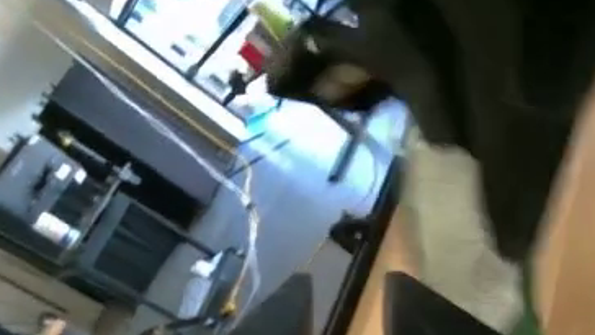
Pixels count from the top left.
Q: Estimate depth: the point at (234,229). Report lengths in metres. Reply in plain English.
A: It's 3.77 m away.
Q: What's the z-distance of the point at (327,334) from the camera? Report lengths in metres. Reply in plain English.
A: Somewhere near 0.58 m.
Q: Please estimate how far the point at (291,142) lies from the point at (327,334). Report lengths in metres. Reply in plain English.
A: Straight line: 3.48 m.
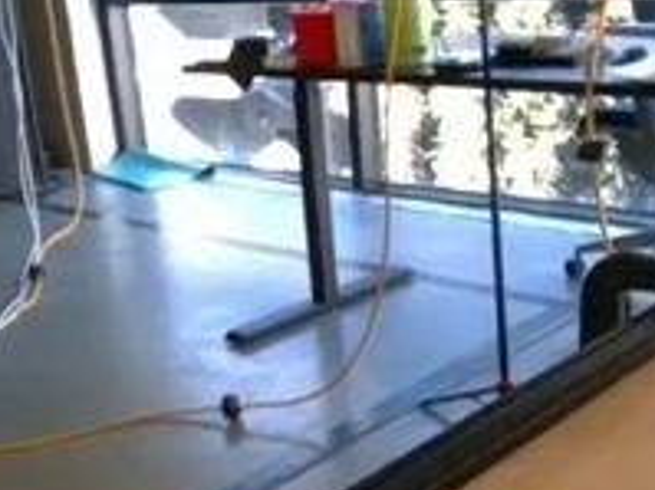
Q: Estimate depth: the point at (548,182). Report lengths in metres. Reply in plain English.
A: It's 3.64 m away.
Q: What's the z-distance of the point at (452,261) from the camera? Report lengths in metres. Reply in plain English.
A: Somewhere near 3.50 m.
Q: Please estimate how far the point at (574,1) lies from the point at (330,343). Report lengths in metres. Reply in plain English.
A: Straight line: 1.34 m.
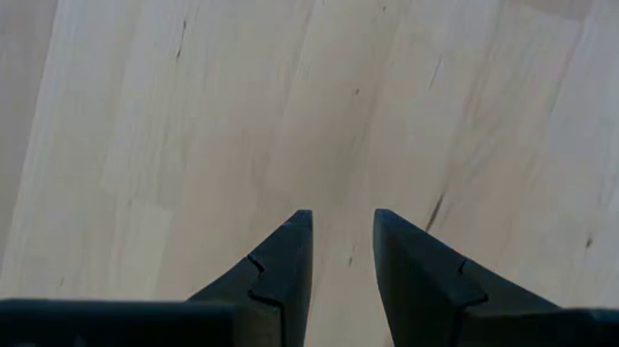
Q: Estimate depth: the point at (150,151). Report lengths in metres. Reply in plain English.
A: It's 0.21 m away.
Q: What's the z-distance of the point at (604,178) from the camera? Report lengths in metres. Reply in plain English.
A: Somewhere near 0.22 m.
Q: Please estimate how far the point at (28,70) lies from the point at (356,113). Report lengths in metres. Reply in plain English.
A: Straight line: 0.19 m.
